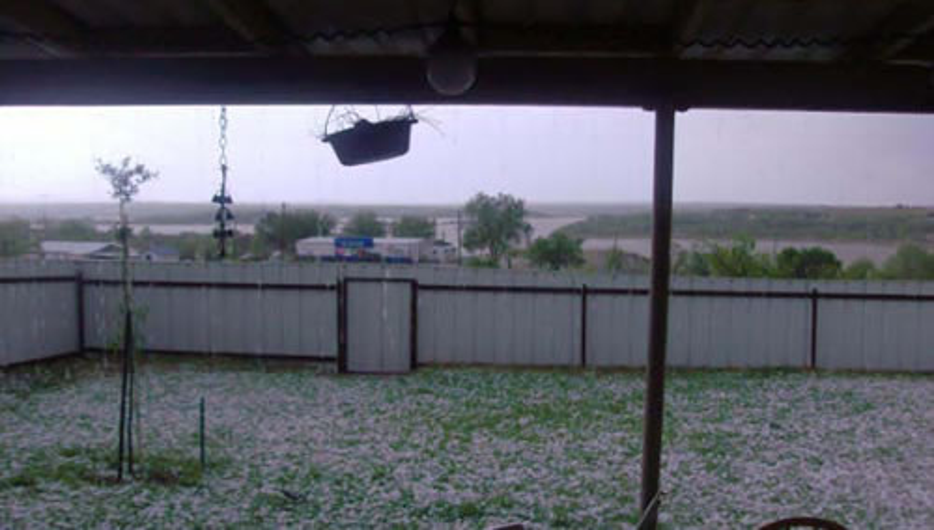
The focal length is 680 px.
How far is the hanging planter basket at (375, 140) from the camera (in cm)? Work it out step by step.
Endpoints: (321, 136), (410, 137)
Physical size ≈ 31.3 cm
Size in pixels = √((410 - 321)² + (137 - 136)²) = 89 px
Distance = focal length · physical size / size in pixels = 680 · 31.3 / 89 = 239.1 cm
